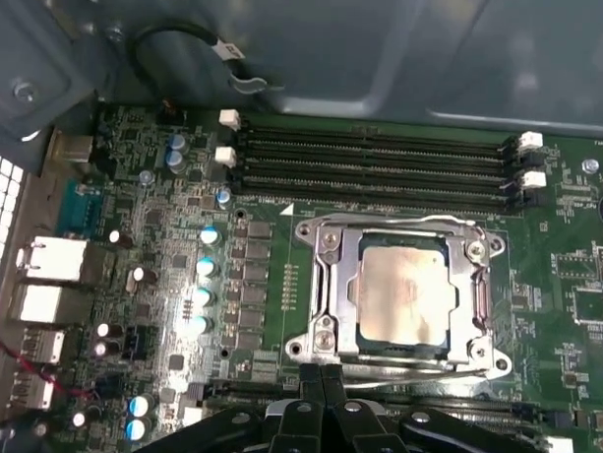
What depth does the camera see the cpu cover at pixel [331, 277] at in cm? 18.1 centimetres.
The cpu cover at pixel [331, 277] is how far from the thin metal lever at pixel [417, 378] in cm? 5.9 centimetres.
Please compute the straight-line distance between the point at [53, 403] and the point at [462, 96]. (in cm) 22.6 centimetres.
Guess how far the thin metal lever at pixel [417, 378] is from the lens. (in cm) 17.3 centimetres.
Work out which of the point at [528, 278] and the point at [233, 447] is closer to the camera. The point at [233, 447].
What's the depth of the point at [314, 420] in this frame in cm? 10.5 centimetres.
